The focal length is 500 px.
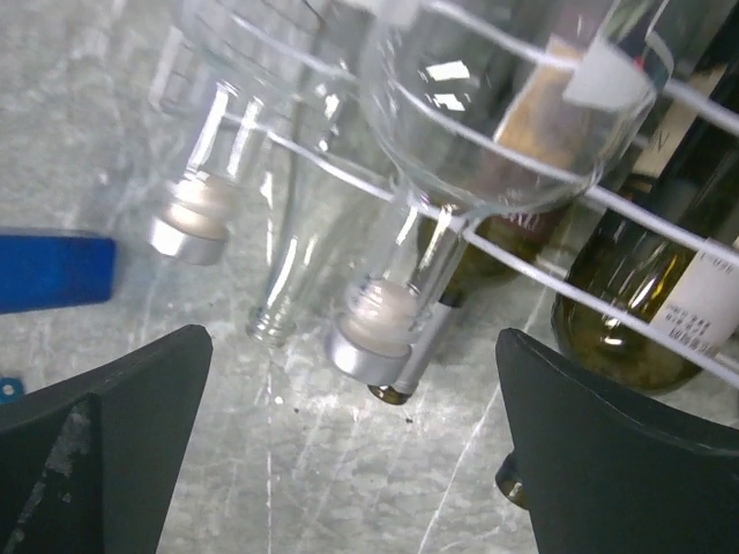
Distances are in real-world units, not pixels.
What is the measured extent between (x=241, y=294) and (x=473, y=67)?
291 millimetres

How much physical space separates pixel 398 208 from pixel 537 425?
0.305 feet

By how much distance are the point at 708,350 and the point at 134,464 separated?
0.225m

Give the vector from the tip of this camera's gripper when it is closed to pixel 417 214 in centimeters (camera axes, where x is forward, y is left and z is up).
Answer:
(2.7, -2.3, 4.0)

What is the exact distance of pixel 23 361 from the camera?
0.506 m

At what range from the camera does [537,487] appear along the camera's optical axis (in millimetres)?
114

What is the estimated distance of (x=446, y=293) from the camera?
27.0 centimetres

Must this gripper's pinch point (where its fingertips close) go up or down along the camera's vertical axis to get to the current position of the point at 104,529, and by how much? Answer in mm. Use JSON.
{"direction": "down", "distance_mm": 29}

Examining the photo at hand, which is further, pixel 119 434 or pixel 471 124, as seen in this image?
pixel 471 124

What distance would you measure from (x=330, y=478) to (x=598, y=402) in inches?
12.53

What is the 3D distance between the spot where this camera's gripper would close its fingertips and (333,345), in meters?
0.041

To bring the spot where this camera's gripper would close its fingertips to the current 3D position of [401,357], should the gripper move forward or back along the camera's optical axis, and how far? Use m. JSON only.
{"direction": "forward", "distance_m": 0.039}

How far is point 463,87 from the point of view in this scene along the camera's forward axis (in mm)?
148

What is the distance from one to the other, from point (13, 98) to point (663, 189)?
1.886 feet

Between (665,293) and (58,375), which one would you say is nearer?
(665,293)

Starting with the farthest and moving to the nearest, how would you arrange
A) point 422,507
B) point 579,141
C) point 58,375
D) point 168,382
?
point 58,375
point 422,507
point 579,141
point 168,382

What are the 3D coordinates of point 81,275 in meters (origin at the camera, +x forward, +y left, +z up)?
(0.419, 0.243, 0.001)

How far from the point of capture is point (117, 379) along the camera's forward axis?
0.324 ft

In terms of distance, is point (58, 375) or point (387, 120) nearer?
point (387, 120)

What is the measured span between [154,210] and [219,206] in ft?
0.832

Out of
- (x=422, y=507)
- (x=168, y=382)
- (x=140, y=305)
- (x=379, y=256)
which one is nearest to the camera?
(x=168, y=382)

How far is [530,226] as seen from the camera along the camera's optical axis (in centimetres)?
24.1

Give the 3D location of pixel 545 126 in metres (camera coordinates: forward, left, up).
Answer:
(0.145, -0.051, 0.044)

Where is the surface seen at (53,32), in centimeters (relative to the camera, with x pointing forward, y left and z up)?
(46.6, 29.8, 23.0)

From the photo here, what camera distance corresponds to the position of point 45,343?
0.491 meters

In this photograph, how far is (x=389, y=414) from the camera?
1.146 ft

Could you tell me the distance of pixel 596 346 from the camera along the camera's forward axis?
0.787 feet
